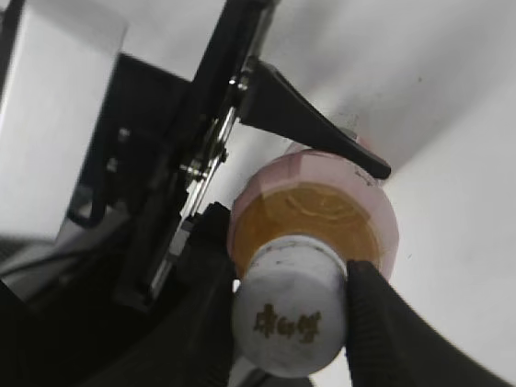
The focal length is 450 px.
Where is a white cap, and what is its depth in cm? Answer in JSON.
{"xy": [289, 306], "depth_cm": 9.9}
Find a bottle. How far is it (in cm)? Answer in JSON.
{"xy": [311, 212], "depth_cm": 13.5}
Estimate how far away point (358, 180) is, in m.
0.142
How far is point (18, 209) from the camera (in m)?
0.114
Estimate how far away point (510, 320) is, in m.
0.318
